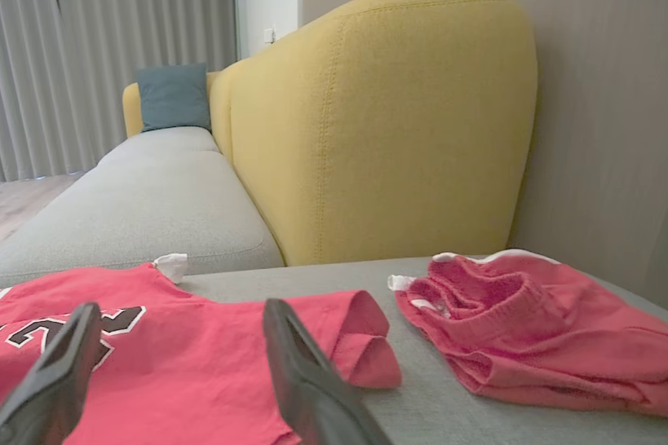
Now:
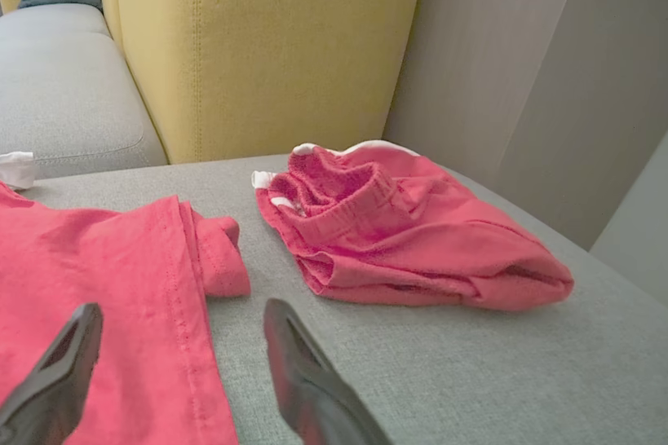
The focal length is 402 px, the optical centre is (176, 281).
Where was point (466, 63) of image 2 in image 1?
[596, 174]
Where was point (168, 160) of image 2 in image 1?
[285, 260]
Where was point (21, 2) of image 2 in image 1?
[144, 127]
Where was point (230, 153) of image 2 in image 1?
[350, 256]
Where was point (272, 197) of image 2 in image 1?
[412, 299]
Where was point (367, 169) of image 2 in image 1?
[515, 278]
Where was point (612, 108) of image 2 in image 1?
out of view
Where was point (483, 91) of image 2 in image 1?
[617, 200]
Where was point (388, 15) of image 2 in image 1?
[507, 134]
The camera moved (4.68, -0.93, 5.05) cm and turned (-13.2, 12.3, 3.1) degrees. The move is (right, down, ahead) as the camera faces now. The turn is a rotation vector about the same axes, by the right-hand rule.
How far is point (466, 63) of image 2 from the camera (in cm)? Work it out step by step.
Same point in image 1: (596, 174)
Lens distortion: too large to triangulate
Estimated depth ≈ 45.7 cm
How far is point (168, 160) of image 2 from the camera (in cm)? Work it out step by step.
Same point in image 1: (285, 260)
Lens distortion: small
Corrected for the turn = (285, 260) rotated by (13.2, -12.3, -3.1) degrees = (195, 163)
Parallax in x = 195 - 168 = 27 px
Pixels from centre = 195 - 176 = 19 px
Depth = (focal length × move right - pixels from centre × move ahead) / parallax = (402 × 4.68 - 19 × 5.05) / 27 = (1881.36 - 95.95) / 27 = 1785.41 / 27 = 66.1 cm
